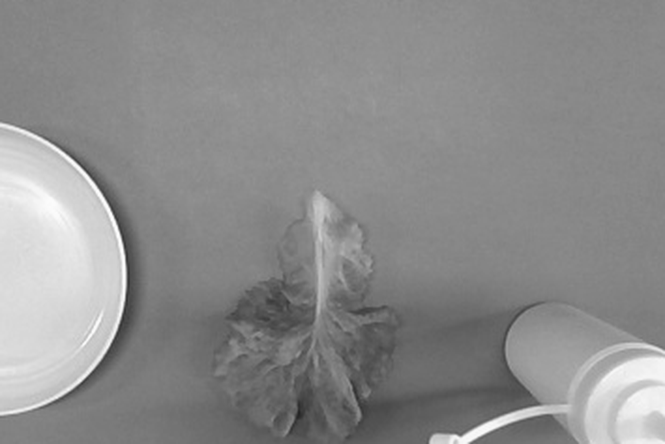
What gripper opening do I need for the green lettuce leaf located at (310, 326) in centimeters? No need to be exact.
11
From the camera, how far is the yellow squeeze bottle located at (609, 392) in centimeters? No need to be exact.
34
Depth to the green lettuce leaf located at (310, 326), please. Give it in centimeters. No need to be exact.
49
